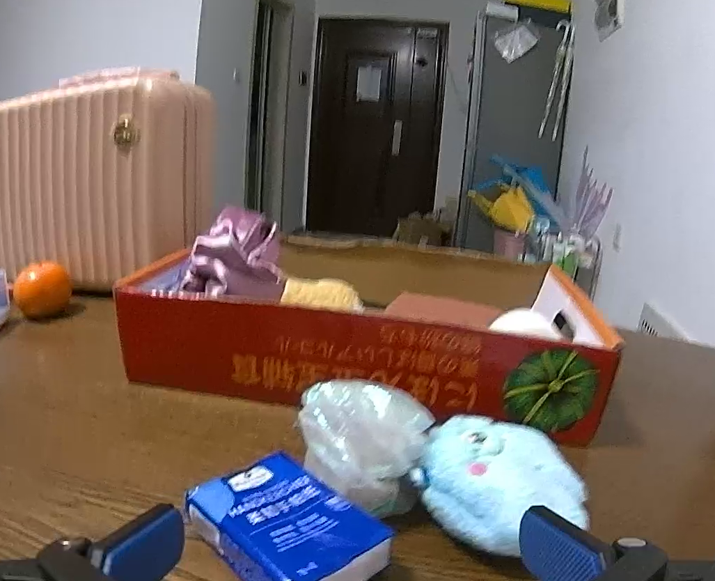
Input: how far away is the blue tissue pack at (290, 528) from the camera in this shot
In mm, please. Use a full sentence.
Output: In this image, the depth of the blue tissue pack at (290, 528) is roughly 182 mm.
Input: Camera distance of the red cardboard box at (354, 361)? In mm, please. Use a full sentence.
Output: Measured from the camera, the red cardboard box at (354, 361) is 306 mm away.
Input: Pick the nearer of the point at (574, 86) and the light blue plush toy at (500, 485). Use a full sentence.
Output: Looking at the point at (574, 86) and the light blue plush toy at (500, 485), the camera sits closer to the light blue plush toy at (500, 485).
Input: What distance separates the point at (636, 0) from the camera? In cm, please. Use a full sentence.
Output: The distance between the lens and the point at (636, 0) is 150.0 cm.
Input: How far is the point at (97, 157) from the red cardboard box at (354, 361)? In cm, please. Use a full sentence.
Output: Between the point at (97, 157) and the red cardboard box at (354, 361), the distance is 36.2 cm.
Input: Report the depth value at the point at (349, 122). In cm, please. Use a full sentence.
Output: The distance between the lens and the point at (349, 122) is 464.0 cm.
